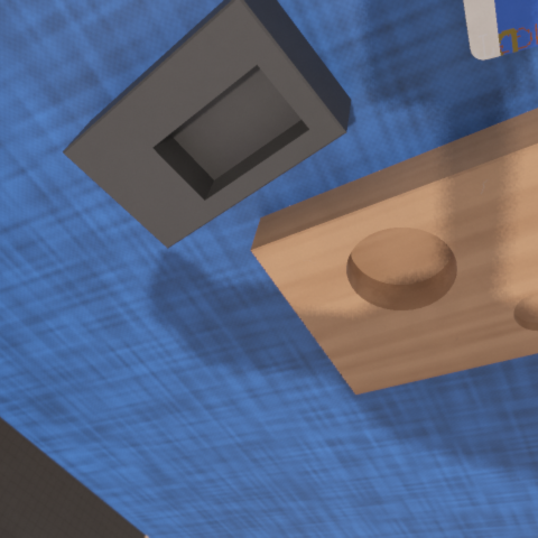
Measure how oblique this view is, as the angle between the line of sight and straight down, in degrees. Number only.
42
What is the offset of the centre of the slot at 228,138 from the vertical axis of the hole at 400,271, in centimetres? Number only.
5.7
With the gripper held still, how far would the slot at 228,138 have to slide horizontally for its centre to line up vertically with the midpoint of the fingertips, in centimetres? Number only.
3.2
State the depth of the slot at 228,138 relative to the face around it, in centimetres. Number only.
1.0
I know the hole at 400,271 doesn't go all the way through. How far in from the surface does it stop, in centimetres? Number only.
1.1
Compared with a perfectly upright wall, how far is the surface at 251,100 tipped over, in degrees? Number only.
90
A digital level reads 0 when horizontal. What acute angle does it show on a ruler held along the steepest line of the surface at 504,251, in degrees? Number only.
0
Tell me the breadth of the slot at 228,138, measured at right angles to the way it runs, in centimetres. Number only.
1.8
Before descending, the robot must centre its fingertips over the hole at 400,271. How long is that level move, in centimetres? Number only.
2.5
